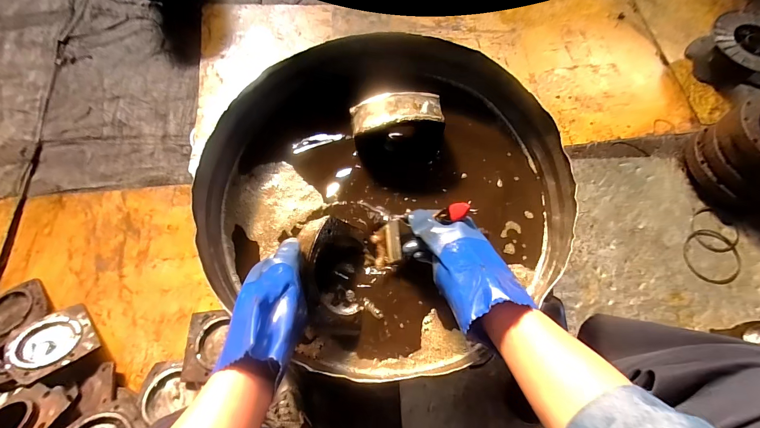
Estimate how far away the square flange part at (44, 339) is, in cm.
77.8
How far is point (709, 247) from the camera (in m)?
0.792
